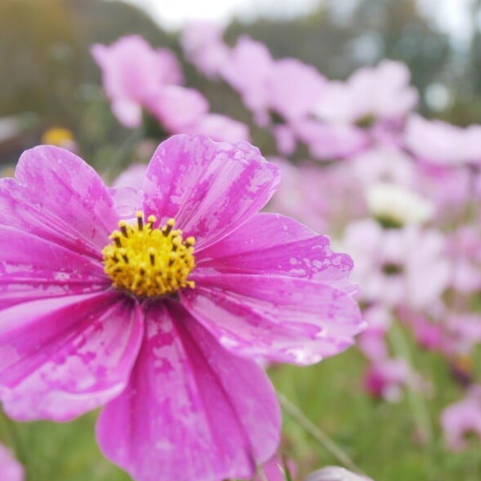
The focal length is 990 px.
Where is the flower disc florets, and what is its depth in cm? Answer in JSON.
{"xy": [149, 258], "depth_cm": 16.5}
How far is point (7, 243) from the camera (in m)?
0.159
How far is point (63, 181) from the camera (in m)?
0.166
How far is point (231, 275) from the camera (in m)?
0.169
